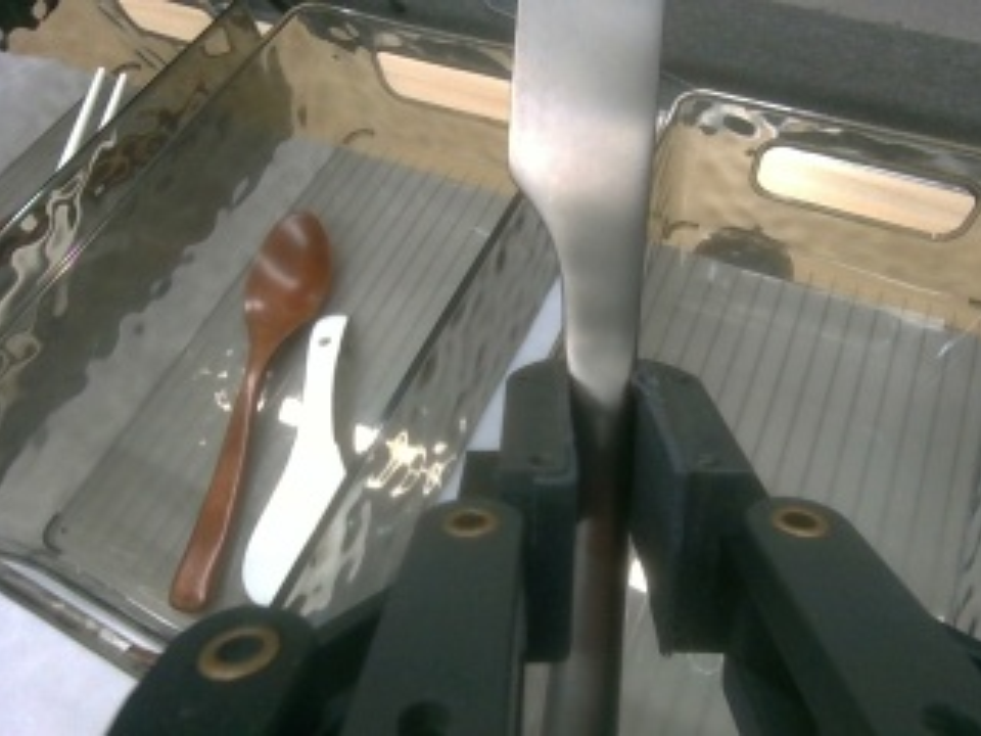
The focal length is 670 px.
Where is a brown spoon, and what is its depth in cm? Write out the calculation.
Position in the image: (289, 283)
Endpoints: (168, 592), (315, 215)
Size in pixels = √((315 − 168)² + (592 − 215)²) = 405 px
Physical size ≈ 17.3 cm
Depth = focal length × physical size ÷ size in pixels = 670 × 17.3 ÷ 405 = 28.6 cm
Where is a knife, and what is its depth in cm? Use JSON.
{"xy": [311, 479], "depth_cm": 26.4}
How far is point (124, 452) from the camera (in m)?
0.293
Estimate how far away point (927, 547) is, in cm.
24.3
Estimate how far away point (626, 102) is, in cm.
7.8
